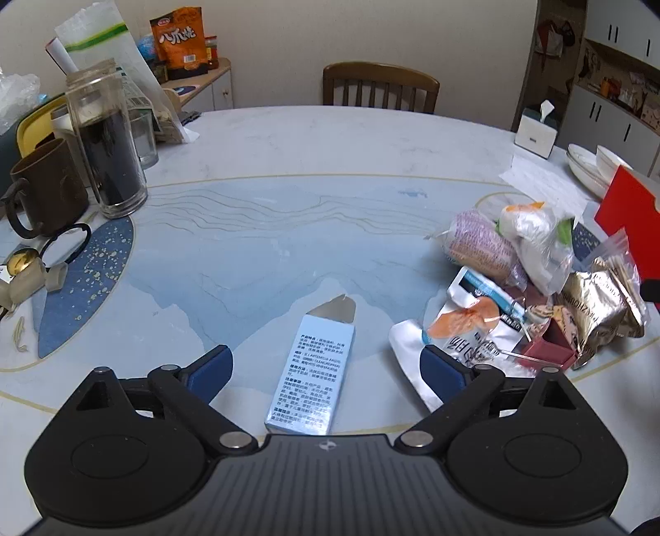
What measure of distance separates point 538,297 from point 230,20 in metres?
1.26

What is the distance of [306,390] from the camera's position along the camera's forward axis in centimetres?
15.0

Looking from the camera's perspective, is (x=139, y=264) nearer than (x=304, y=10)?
Yes

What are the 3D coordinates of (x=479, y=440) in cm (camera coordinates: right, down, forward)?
(3.3, 3.6, 5.5)

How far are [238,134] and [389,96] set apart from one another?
903 mm

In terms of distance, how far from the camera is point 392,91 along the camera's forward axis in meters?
1.08

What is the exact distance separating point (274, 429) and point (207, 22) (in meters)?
1.30

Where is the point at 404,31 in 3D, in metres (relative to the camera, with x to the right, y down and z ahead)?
(0.300, -0.952, 0.903)

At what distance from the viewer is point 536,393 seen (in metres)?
0.07

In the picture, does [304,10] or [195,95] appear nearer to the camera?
[195,95]

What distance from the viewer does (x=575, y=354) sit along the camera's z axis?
5.55 inches

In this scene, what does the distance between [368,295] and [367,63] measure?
1113 millimetres

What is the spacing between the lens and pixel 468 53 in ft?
3.14

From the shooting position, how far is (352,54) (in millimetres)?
978

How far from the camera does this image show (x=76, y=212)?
0.952 ft

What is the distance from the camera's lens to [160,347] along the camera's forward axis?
19.3cm

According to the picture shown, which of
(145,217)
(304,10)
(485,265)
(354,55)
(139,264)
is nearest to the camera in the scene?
(485,265)

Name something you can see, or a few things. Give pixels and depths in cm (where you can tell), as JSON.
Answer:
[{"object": "black hair tie", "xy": [66, 248]}, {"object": "light-blue carton", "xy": [312, 371], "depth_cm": 15.7}, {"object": "small red box", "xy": [549, 351], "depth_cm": 15.1}, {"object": "brown mug", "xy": [45, 190]}]
